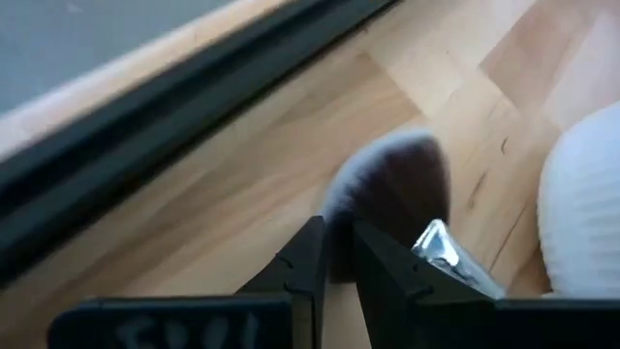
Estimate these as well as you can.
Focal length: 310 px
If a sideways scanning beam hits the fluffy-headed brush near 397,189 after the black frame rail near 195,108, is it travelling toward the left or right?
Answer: Right
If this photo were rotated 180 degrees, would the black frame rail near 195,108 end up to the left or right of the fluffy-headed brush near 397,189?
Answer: Right
